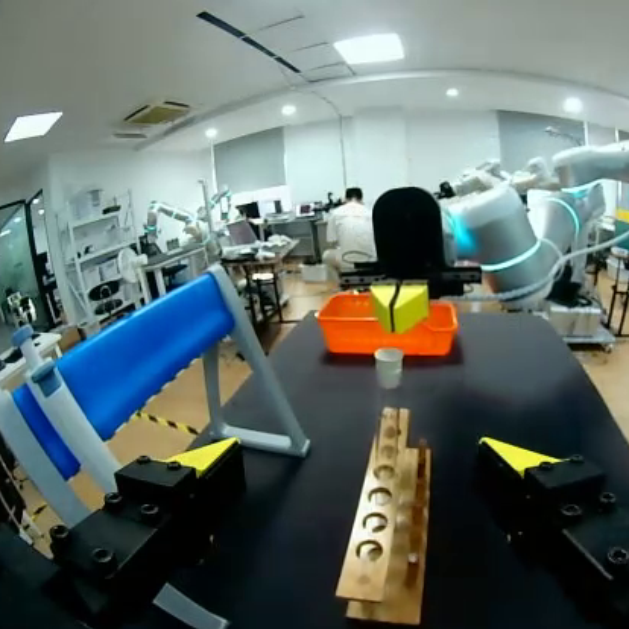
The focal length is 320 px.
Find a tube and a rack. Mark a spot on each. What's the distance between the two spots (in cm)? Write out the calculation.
Tube: pixel (388, 368), depth ≈ 56.9 cm
Rack: pixel (379, 531), depth ≈ 24.1 cm
Difference in the image plane ≈ 10.9 cm
Depth difference = 56.9 − 24.1 = 32.8 cm
Total distance = √(difference in the image plane² + depth difference²) = √(10.9² + 32.8²) = 34.6 cm
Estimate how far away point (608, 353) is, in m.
1.903
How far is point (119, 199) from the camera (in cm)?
357.9
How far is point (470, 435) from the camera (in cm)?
44.1
